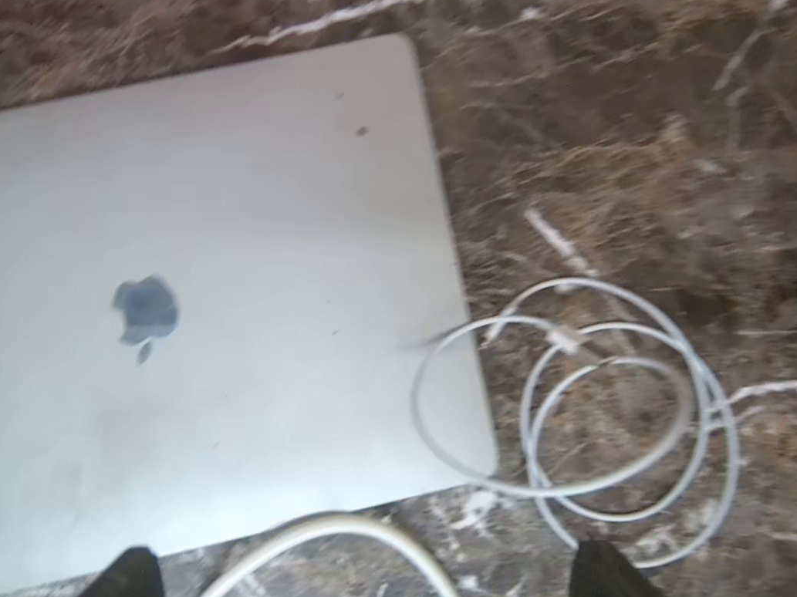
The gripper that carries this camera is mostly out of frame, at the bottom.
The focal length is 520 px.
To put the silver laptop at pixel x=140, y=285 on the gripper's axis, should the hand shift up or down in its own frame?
Down.
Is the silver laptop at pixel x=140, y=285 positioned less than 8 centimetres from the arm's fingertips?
No.
